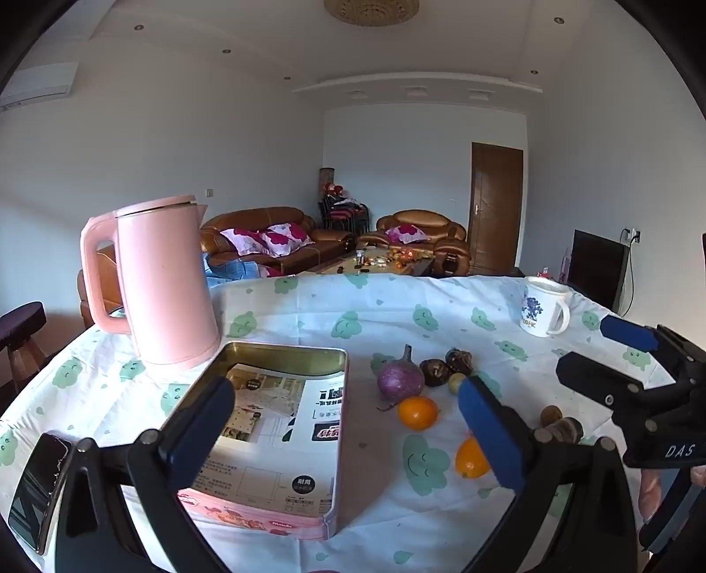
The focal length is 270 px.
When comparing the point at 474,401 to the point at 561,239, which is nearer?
the point at 474,401

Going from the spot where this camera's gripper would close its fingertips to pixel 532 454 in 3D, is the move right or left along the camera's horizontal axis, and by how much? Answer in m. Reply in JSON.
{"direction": "right", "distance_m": 0.054}

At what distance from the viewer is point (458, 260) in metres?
3.140

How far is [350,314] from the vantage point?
46.2 centimetres

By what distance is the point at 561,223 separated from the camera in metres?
2.233

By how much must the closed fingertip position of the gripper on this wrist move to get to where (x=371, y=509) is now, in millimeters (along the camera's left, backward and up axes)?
(-20, -30, -125)

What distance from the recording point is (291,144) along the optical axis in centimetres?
354.0

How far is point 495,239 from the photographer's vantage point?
12.484ft

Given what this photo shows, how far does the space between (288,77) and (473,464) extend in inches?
168.51

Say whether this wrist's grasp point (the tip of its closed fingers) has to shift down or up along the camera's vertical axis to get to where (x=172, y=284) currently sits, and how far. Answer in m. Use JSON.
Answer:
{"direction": "up", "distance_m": 0.056}

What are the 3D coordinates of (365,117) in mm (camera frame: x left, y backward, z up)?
(-346, -3887, 3208)

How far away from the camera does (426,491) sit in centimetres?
17.4

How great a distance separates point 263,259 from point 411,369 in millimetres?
2139

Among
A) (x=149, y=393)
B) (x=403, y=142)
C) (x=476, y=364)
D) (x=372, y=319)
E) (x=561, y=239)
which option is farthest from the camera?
(x=403, y=142)

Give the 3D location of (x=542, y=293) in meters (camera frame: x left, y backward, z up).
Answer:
(-0.351, -0.388, 0.014)

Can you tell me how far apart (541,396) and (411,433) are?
19.0cm

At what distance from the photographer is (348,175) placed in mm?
4362

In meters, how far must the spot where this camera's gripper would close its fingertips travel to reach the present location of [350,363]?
0.228

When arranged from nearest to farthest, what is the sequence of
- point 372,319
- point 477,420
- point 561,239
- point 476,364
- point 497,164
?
point 477,420, point 476,364, point 372,319, point 561,239, point 497,164

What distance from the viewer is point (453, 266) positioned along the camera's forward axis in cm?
316.0

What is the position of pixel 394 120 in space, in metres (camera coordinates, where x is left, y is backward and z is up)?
(-0.816, -3.739, 3.040)

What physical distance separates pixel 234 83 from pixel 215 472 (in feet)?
12.122

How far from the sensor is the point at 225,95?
222.5cm

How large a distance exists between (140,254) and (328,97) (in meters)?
4.661

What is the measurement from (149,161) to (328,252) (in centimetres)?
220.7

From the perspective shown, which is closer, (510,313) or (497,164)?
(510,313)
